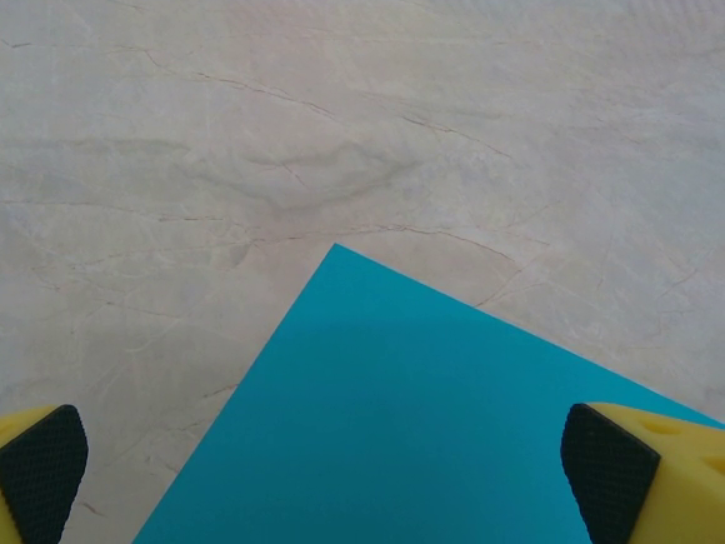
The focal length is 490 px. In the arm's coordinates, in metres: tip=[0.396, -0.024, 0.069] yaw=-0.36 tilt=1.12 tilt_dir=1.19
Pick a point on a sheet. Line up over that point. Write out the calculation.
Sheet: pixel (425, 419)
Going straight down, the gripper lands at: (311, 491)
Error right in the picture ≈ 0.033 m
Error up in the picture ≈ 0.020 m
Picture right, in the arm's axes = (cos(yaw), sin(yaw)) = (cos(-0.36), sin(-0.36)) = (0.936, -0.352)
Picture up, in the arm's axes = (-sin(yaw), cos(yaw)) = (0.352, 0.936)
Move = error right × picture right + error up × picture up = 0.033 × (0.936, -0.352) + 0.020 × (0.352, 0.936) = (0.038, 0.007) m
Goal = tip + move = (0.396, -0.024) + (0.038, 0.007) = (0.434, -0.017) m
Length of the move = √(0.038² + 0.007²) = 0.039 m
Already lined up (within 0.02 m)? 0.039 ≥ 0.02, so no
